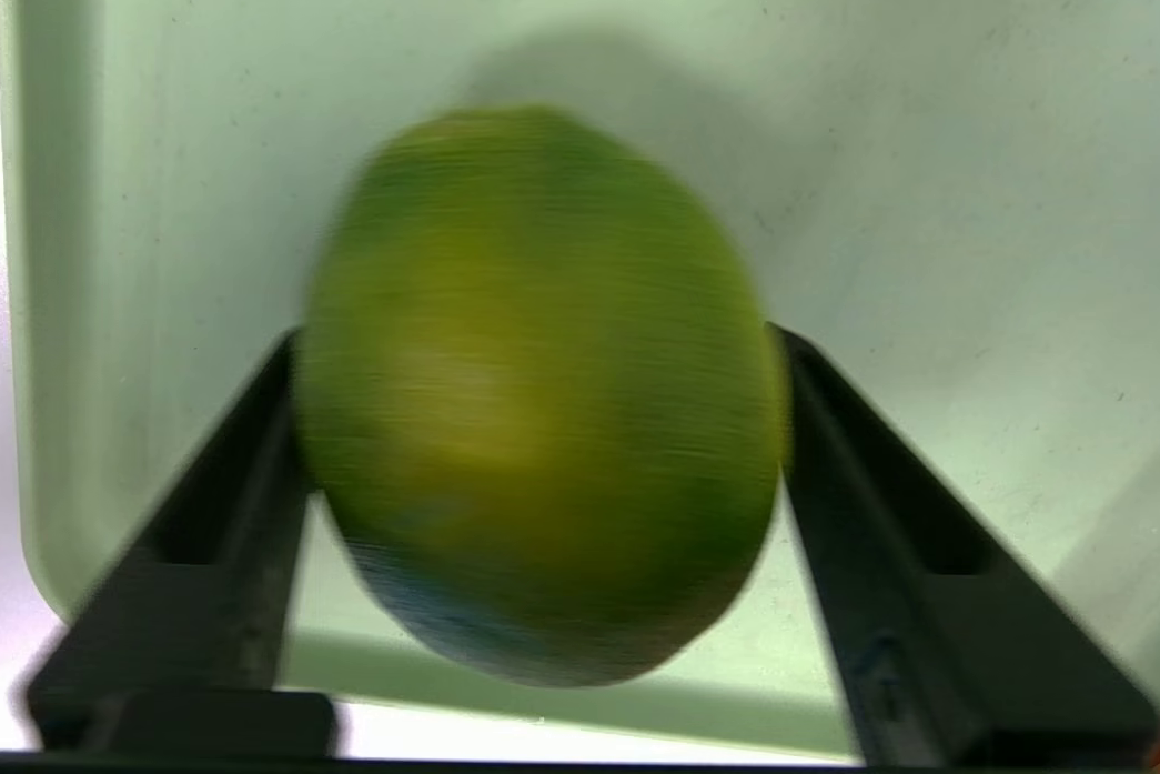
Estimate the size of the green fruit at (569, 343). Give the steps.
Real span ≈ 6.6 cm
Endpoints: (421, 640), (658, 167)
Span in pixels = √((658 − 421)² + (640 − 167)²) = 529 px
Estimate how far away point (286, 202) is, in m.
0.12
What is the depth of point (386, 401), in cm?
8.0
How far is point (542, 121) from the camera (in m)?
0.09
